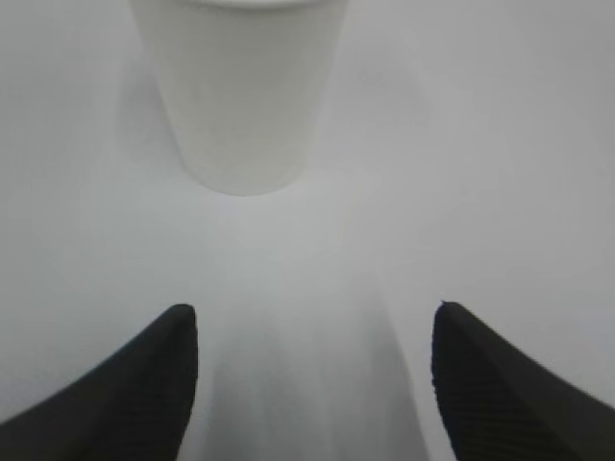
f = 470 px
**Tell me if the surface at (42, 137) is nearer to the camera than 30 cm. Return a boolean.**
True

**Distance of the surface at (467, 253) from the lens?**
Roughly 17 cm.

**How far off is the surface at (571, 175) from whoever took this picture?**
Roughly 20 cm.

